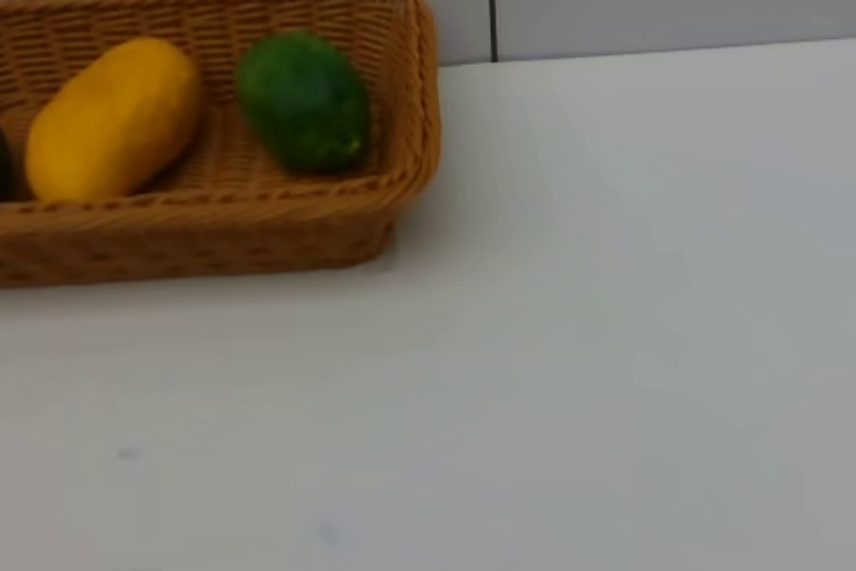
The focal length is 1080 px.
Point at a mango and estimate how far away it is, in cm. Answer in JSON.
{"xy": [113, 115], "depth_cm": 55.4}
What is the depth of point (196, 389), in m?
0.49
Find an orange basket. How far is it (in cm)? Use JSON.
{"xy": [181, 240], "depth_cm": 51.4}
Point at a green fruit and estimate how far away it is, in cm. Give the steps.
Pixel: (307, 99)
Opposite edges: (298, 30), (308, 173)
Size in pixels = √((308 − 298)² + (173 − 30)²) = 143 px
Physical size ≈ 7.5 cm
Distance = focal length × physical size ÷ size in pixels = 1080 × 7.5 ÷ 143 = 56.6 cm
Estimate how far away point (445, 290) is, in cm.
53.7
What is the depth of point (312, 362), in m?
0.51
